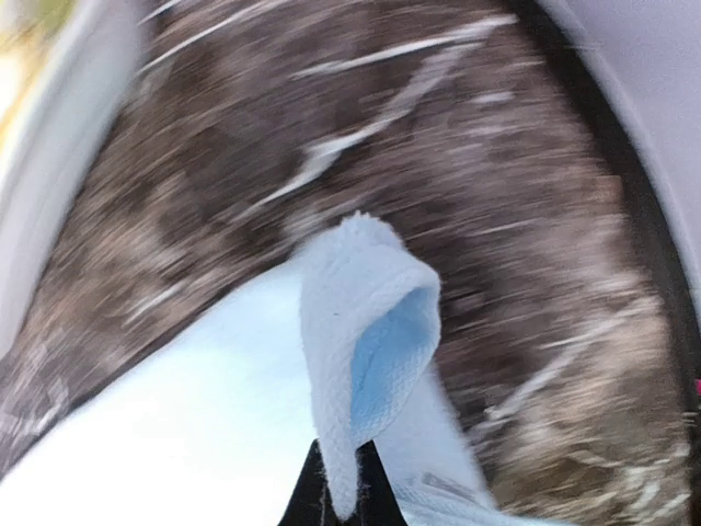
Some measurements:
**Question:** what is distance of the spot at 523,99 to the camera
**Answer:** 16.7 cm.

**Question:** Range to the spot at 287,327?
**Answer:** 18.6 cm.

**Question:** Determine the distance from the spot at 646,364 to the spot at 549,375.
**Answer:** 6.7 cm.

**Question:** Estimate how far from the lens the spot at 188,22 is.
**Answer:** 19.1 cm.

**Question:** Tell me if the spot at 437,162 is nearer to the camera than 10 cm. Write 1 for yes and 0 for no.
**Answer:** 0

**Question:** How far is the spot at 44,187 away from the spot at 188,22?
**Answer:** 13.4 cm.

**Question:** how far away is the spot at 44,187 from the camera in this shot
**Answer:** 16.6 cm.

